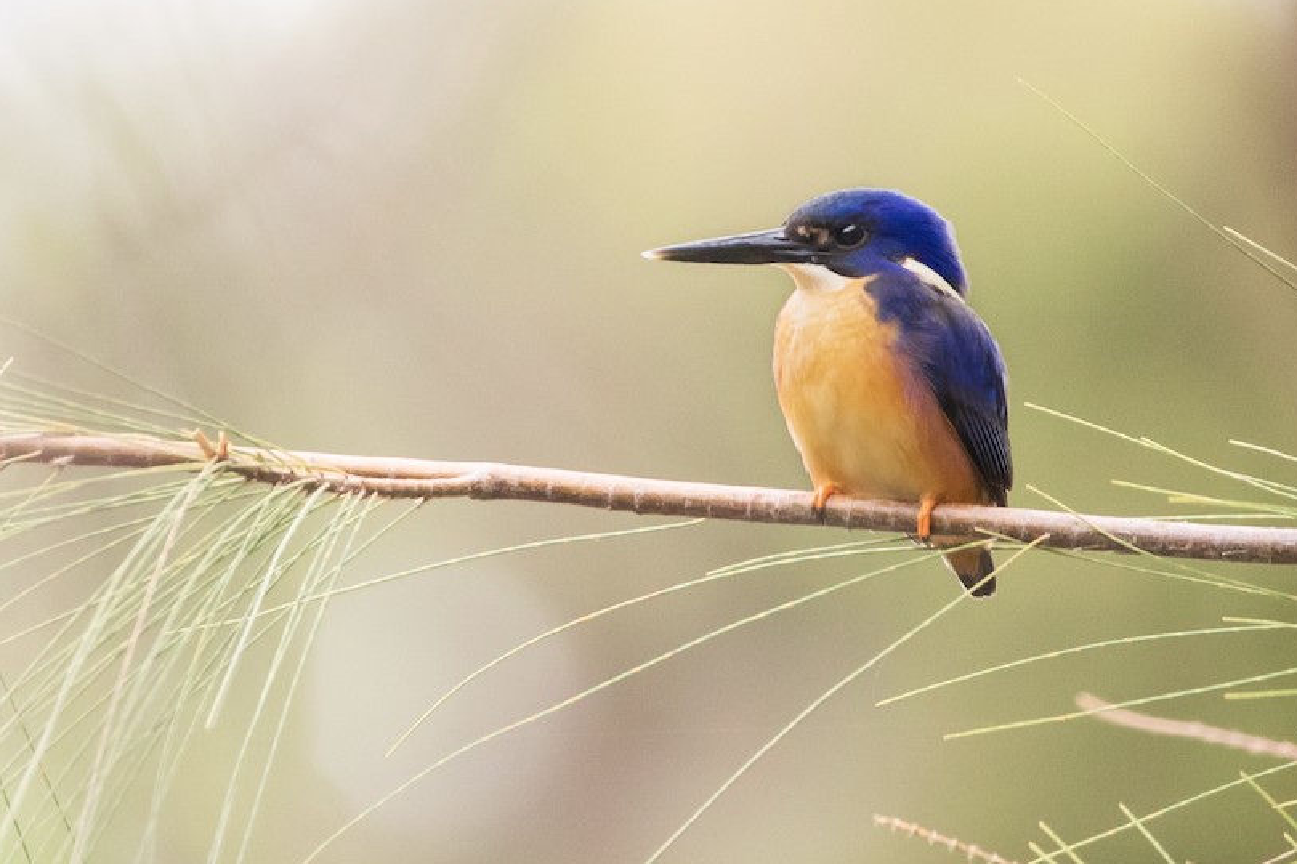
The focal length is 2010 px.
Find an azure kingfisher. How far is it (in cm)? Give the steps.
Location: (884, 359)
Opposite edges: (807, 205), (996, 590)
Apparent span = sqrt((996 - 807)**2 + (590 - 205)**2) = 429 px
True span ~ 11.8 cm
Depth = focal length * true span / apparent span = 2010 * 11.8 / 429 = 55.3 cm
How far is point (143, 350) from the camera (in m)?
0.744
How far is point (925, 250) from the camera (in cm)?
57.7
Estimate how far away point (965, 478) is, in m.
0.552
